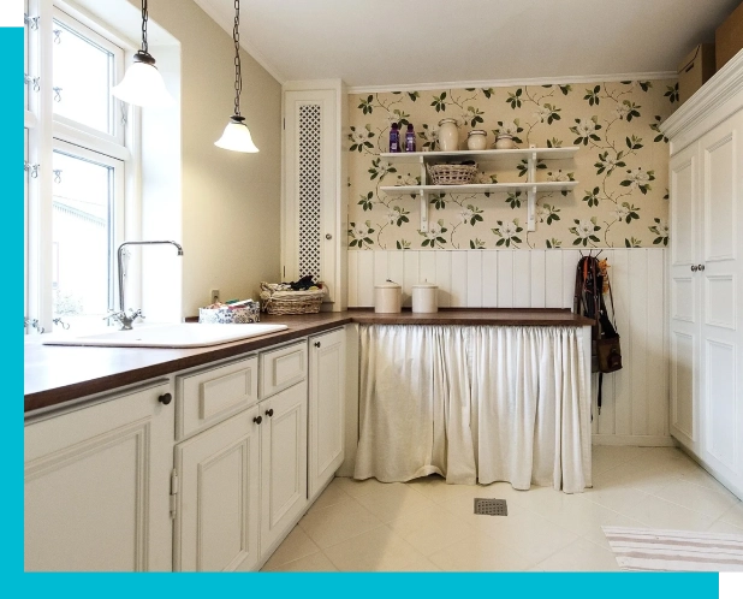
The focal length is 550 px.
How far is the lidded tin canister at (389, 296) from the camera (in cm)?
312.3
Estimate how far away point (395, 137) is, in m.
3.295
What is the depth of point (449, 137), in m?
3.215
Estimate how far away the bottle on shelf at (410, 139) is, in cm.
328.3
